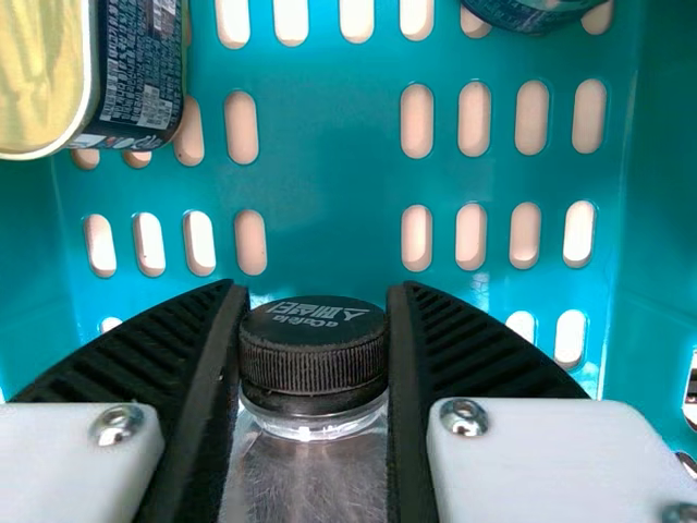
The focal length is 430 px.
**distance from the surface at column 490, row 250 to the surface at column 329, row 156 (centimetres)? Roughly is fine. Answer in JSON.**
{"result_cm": 6}

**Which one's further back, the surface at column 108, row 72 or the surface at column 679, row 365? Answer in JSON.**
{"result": "surface at column 679, row 365"}

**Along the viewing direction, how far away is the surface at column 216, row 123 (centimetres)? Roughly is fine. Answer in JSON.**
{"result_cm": 14}

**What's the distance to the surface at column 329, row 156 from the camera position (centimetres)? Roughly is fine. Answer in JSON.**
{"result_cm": 14}

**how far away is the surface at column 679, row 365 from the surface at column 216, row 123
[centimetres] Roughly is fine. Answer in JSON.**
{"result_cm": 16}

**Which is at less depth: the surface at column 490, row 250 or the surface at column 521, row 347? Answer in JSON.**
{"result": "surface at column 521, row 347"}

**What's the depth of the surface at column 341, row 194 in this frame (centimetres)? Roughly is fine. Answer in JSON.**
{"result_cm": 14}

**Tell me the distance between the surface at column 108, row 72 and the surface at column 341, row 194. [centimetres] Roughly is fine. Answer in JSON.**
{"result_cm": 7}

